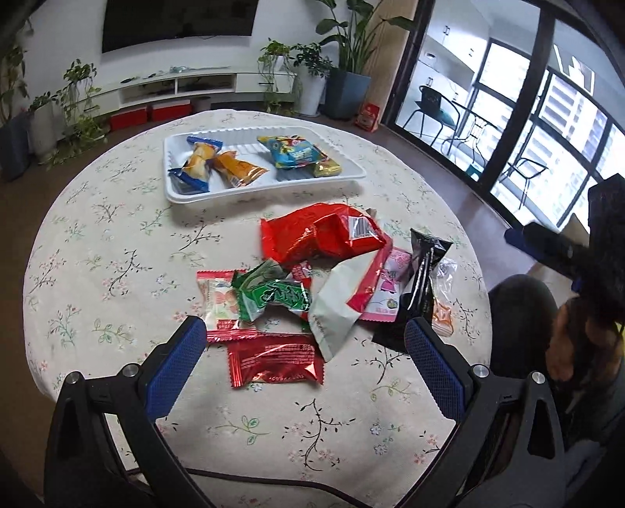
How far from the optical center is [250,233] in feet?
0.834

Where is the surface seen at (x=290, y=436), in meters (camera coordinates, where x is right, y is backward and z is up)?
(-0.010, -0.129, -0.127)

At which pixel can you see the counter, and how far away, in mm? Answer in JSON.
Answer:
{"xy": [97, 250], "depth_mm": 191}

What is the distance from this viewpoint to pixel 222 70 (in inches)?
60.07

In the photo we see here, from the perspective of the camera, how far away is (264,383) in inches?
6.07

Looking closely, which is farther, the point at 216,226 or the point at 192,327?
the point at 216,226

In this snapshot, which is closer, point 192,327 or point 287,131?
point 192,327

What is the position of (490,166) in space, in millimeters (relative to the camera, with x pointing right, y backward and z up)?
(1785, -1711, 806)

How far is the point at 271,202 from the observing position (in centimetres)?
29.5

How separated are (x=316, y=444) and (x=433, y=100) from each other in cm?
311.2

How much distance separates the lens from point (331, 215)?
0.221m

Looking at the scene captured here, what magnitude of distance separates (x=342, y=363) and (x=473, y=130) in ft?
12.306

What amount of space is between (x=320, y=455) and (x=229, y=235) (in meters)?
0.220

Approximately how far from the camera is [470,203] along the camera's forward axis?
178.7cm

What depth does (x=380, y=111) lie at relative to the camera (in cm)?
223.7

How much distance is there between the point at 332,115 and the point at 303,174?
2.272 meters

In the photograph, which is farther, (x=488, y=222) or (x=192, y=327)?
(x=488, y=222)

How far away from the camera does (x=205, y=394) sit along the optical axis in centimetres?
14.0
